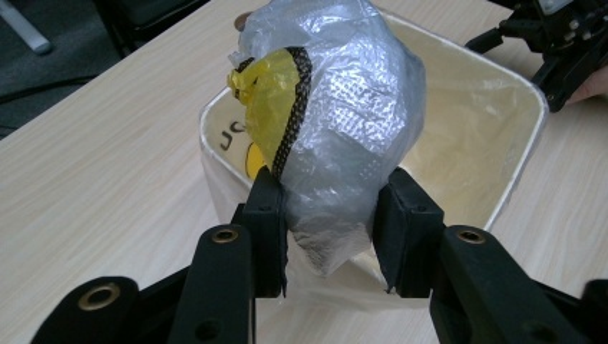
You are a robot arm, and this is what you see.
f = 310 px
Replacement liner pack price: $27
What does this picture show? A black two-jawed gripper holds a crumpled, translucent plastic bag with a yellow and black patch above an open, pale container on a light wood-grain table.
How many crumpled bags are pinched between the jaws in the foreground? There is one crumpled bag between the jaws.
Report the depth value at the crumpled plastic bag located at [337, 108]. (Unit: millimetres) Approximately 82 millimetres
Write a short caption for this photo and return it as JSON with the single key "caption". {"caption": "A gripper holds a crumpled plastic bag over an open bin"}
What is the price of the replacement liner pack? The replacement liner pack costs $27.
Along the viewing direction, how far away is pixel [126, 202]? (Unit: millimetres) Approximately 303 millimetres
